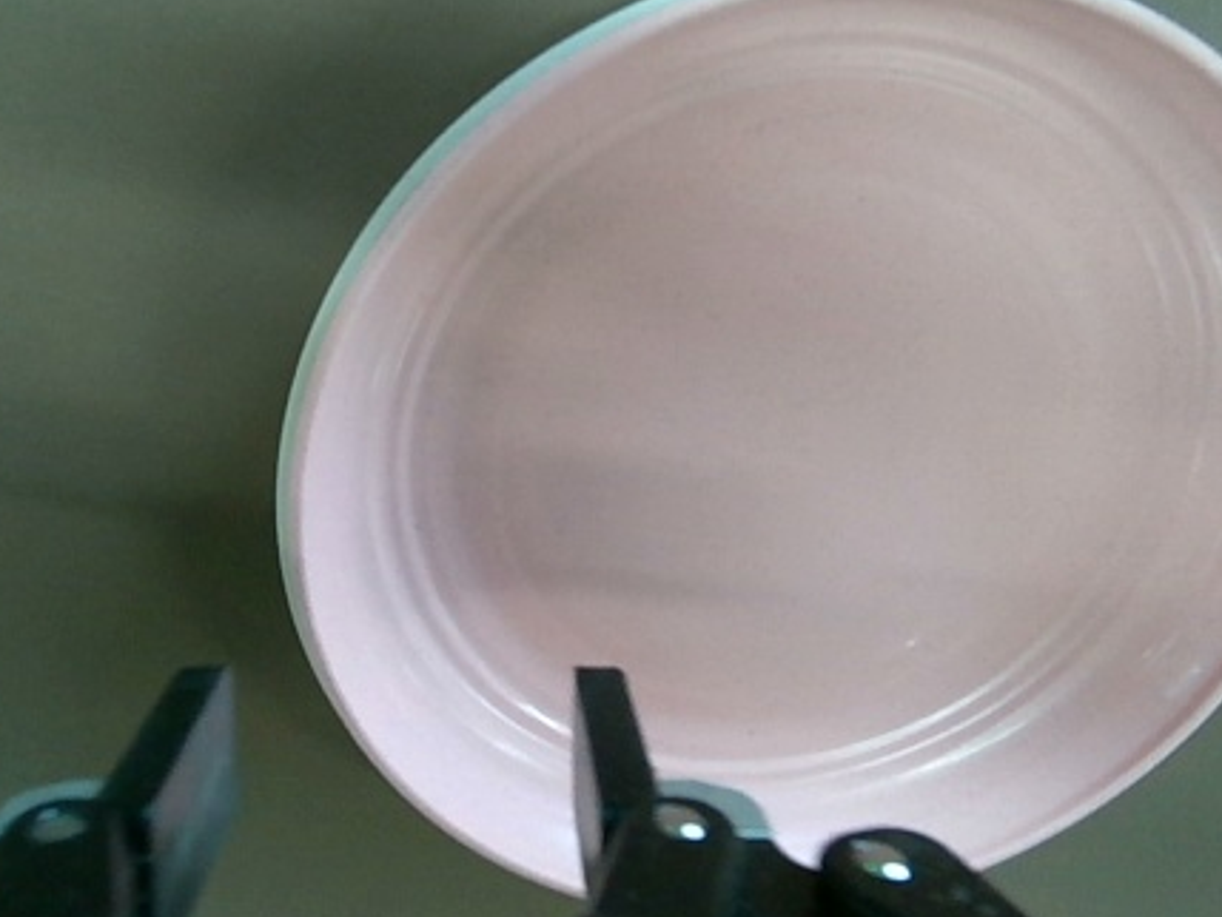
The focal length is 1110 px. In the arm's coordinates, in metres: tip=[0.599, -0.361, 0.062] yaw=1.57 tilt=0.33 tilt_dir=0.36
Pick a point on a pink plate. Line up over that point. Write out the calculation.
Pink plate: pixel (853, 354)
Going straight down, the gripper lands at: (379, 524)
Error right in the picture ≈ 0.098 m
Error up in the picture ≈ 0.024 m
Picture right, in the arm's axes = (cos(yaw), sin(yaw)) = (cos(1.57), sin(1.57)) = (0.001, 1.000)
Picture up, in the arm's axes = (-sin(yaw), cos(yaw)) = (-1.000, 0.001)
Move = error right × picture right + error up × picture up = 0.098 × (0.001, 1.000) + 0.024 × (-1.000, 0.001) = (-0.024, 0.098) m
Target = tip + move = (0.599, -0.361) + (-0.024, 0.098) = (0.575, -0.263) m
Length of the move = √((-0.024)² + 0.098²) = 0.101 m
Lined up before moving (within 0.02 m)? 0.101 ≥ 0.02, so no
